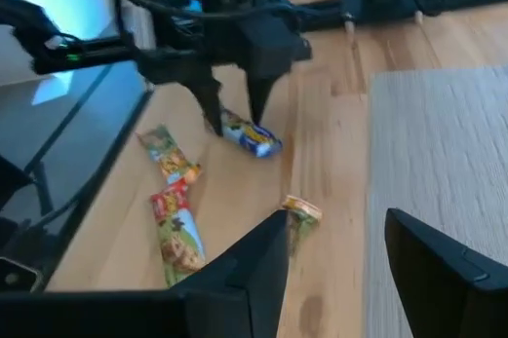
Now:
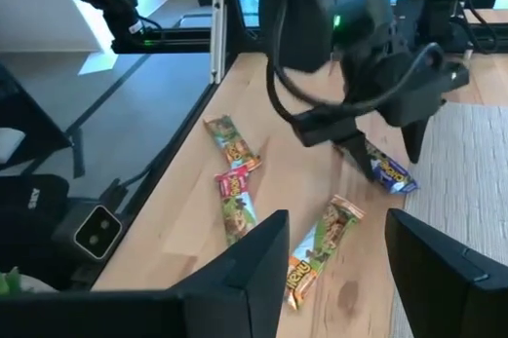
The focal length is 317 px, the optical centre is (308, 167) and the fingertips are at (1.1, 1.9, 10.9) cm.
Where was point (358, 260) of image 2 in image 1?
[319, 269]
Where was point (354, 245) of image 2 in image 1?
[313, 253]
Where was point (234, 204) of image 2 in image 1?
[171, 225]
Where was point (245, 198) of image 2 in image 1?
[183, 216]
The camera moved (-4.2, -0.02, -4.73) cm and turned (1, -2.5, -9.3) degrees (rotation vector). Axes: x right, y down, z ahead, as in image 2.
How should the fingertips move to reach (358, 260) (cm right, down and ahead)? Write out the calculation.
Same point in image 1: (319, 269)
Lens distortion: small
Without the rotation = (319, 269) rotated by (-1, 2.5, 9.3) degrees = (316, 277)
Shift in x = 316 - 358 = -42 px
Pixels from centre = 316 - 308 = 8 px
Depth = (focal length * move right - pixels from centre * move ahead) / shift = (317 * (-4.2) - 8 * (-4.73)) / (-42) = (-1331.4 - (-37.84)) / (-42) = -1293.56 / (-42) = 30.8 cm
Right of the camera = (x - centre x) * depth / focal length = (358 - 308) * 30.8 / 317 = 4.9 cm
Down from the camera = (y - centre y) * depth / focal length = (260 - 167) * 30.8 / 317 = 9.0 cm
From the fingertips = (right, down, depth) - fingertips = (4.9, 9.0, 30.8) - (1.1, 1.9, 10.9) = (3.8, 7.1, 19.9) cm
Between the fingers? no
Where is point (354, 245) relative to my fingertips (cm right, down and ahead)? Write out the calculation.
Same point in image 1: (313, 253)
Lens distortion: small
Without the rotation = (313, 253) rotated by (-1, 2.5, 9.3) degrees = (312, 260)
Shift in x = 312 - 354 = -42 px
Pixels from centre = 312 - 308 = 4 px
Depth = (focal length * move right - pixels from centre * move ahead) / shift = (317 * (-4.2) - 4 * (-4.73)) / (-42) = (-1331.4 - (-18.92)) / (-42) = -1312.48 / (-42) = 31.2 cm
Right of the camera = (x - centre x) * depth / focal length = (354 - 308) * 31.2 / 317 = 4.5 cm
Down from the camera = (y - centre y) * depth / focal length = (245 - 167) * 31.2 / 317 = 7.7 cm
From the fingertips = (right, down, depth) - fingertips = (4.5, 7.7, 31.2) - (1.1, 1.9, 10.9) = (3.4, 5.8, 20.3) cm
Between the fingers? no
